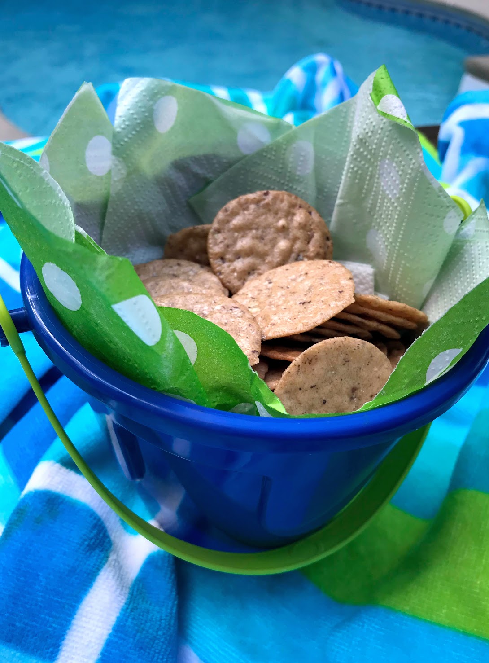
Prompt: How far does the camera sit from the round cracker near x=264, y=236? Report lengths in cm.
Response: 34.7cm

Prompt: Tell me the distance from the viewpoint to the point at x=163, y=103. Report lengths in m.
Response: 0.338m

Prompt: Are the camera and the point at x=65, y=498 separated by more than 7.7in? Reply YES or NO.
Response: YES

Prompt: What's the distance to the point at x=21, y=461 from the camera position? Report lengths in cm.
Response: 34.5cm

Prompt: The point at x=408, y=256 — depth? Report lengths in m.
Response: 0.322m

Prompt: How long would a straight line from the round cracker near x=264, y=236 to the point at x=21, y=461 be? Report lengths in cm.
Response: 12.7cm

